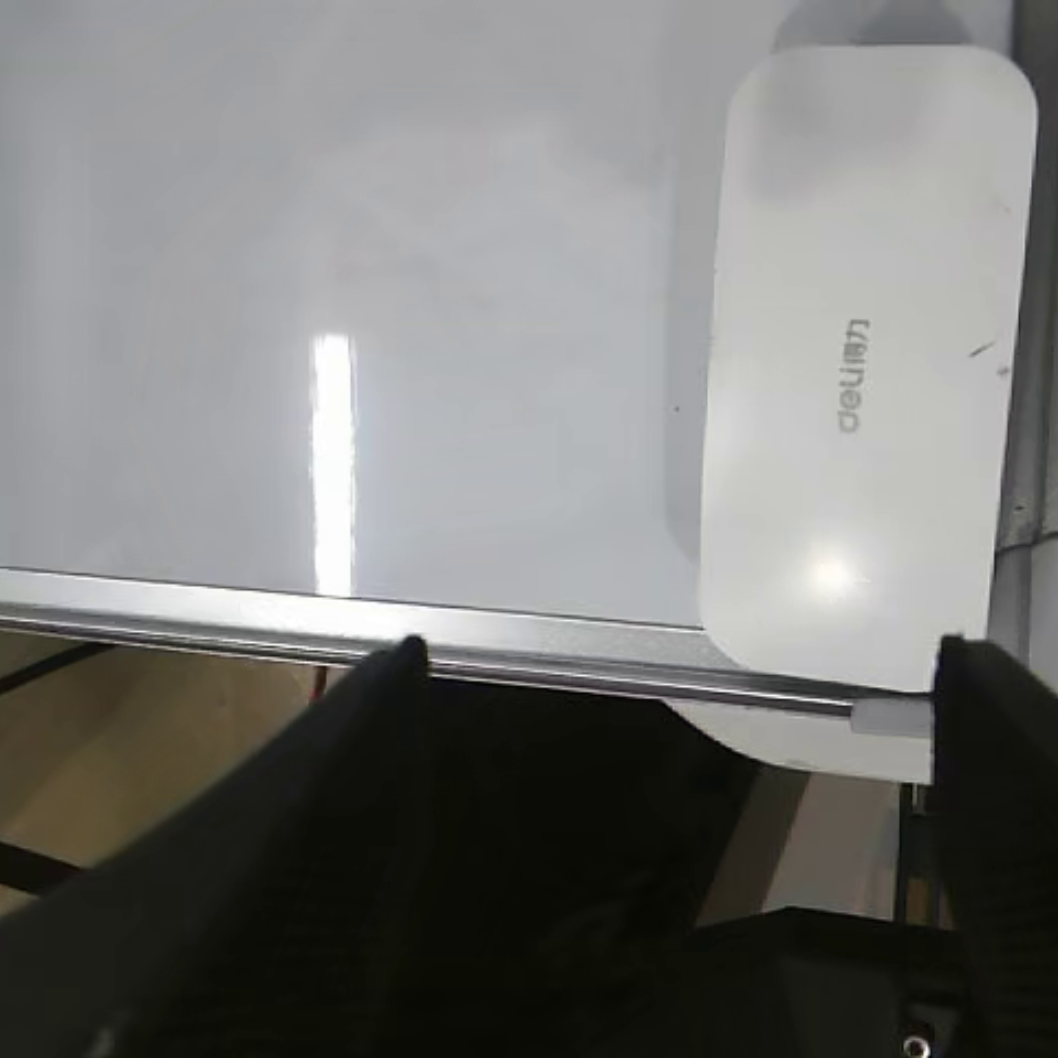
Query: To grasp the eraser, what opening width is needed? Round it.
Result: ~6cm.
Query: Length of the eraser? Round it.
Result: ~13cm.
Query: Which one is farther, camera-wise: the eraser or the blackboard?
Result: The blackboard.
